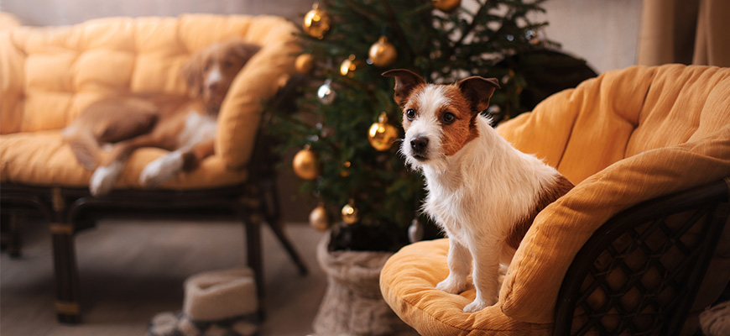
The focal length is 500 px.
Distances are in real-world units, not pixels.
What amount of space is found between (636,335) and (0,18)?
322cm

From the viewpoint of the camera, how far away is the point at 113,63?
8.35 ft

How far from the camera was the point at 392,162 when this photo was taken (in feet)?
5.73

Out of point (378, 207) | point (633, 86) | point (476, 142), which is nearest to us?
point (476, 142)

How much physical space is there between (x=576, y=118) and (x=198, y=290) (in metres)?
1.46

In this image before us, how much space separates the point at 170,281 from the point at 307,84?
117 cm

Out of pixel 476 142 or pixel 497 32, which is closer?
pixel 476 142

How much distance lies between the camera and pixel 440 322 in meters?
0.92

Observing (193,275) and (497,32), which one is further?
(193,275)

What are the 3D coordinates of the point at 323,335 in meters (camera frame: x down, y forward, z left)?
(0.61, 1.84, 0.15)

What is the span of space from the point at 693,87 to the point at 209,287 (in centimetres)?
173

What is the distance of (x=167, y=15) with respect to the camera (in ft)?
10.0

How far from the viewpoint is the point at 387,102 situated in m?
1.51

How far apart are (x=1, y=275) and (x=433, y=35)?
2422mm

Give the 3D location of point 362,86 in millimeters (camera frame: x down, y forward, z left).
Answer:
(-264, 1626, 9)

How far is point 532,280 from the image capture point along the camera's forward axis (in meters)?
0.82

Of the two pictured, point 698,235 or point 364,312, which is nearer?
point 698,235

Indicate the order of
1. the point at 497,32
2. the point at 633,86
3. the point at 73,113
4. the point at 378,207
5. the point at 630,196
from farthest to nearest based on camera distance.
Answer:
1. the point at 73,113
2. the point at 378,207
3. the point at 497,32
4. the point at 633,86
5. the point at 630,196

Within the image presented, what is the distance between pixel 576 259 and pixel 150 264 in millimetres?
2398

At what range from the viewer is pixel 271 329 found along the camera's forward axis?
2020 mm

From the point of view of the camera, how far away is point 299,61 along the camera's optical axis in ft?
6.48

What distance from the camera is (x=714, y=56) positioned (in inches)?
49.1

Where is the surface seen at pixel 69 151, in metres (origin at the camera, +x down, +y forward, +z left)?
(-0.07, 2.09, 1.23)
